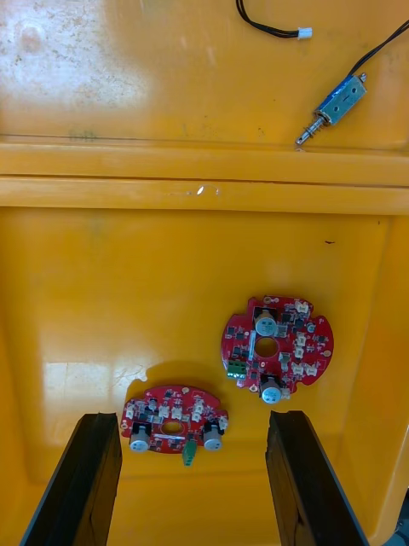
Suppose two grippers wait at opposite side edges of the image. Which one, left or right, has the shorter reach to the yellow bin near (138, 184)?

Left.

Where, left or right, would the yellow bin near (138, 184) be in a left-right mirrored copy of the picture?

Right.

